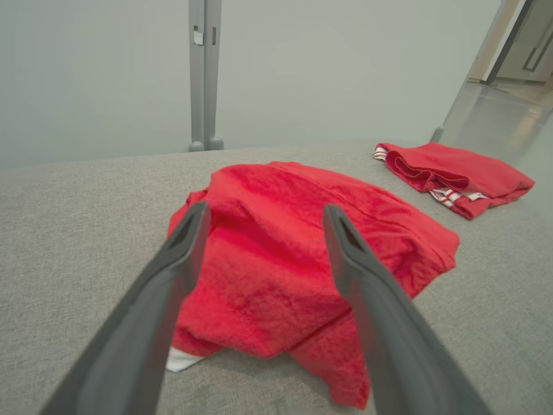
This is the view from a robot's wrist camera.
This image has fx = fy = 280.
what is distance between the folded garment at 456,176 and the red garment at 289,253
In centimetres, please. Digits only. 31.4
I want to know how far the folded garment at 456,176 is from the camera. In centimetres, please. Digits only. 37.9
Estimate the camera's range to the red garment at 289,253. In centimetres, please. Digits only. 17.2
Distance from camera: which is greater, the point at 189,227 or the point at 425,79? point at 425,79
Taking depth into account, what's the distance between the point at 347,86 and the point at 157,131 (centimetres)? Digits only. 54.7
